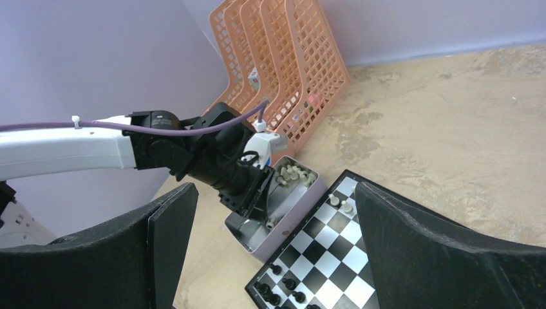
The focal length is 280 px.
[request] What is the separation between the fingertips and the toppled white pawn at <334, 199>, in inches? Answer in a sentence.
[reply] Measured at the fingertips, my distance to the toppled white pawn at <334, 199> is 14 inches.
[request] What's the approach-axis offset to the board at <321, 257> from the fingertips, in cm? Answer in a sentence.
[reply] Projected onto the approach axis, the distance from the fingertips to the board at <321, 257> comes to 8 centimetres.
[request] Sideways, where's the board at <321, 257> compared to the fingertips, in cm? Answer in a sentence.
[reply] Centering the tool tip on the board at <321, 257> calls for a sideways translation of 7 centimetres right.
